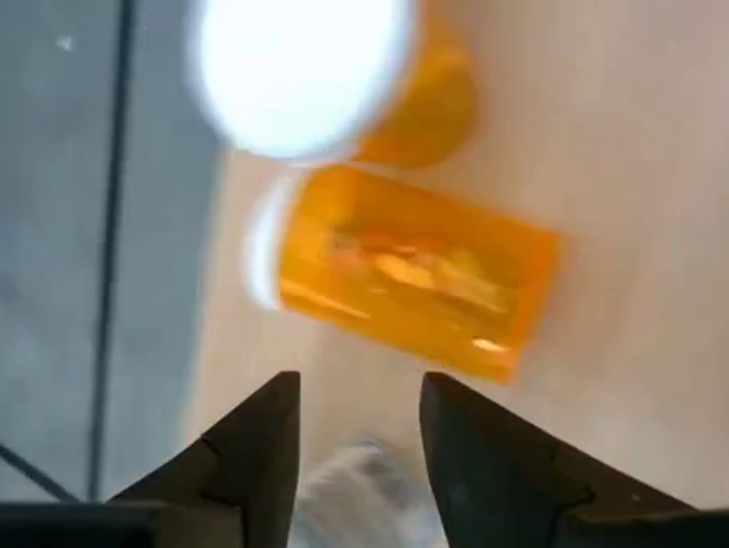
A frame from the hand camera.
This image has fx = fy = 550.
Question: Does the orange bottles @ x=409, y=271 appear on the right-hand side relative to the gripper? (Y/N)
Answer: Y.

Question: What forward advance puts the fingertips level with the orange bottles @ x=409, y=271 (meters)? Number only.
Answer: 0.052

